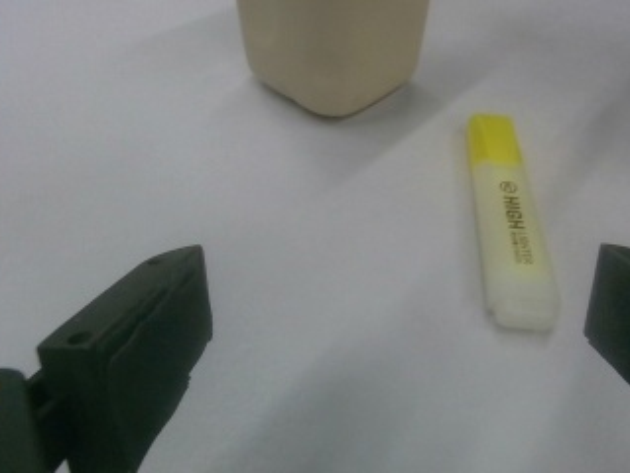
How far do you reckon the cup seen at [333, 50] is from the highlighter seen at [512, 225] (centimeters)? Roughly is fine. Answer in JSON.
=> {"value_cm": 11}
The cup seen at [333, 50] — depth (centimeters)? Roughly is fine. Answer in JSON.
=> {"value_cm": 19}
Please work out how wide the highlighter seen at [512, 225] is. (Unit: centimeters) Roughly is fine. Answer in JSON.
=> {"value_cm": 2}
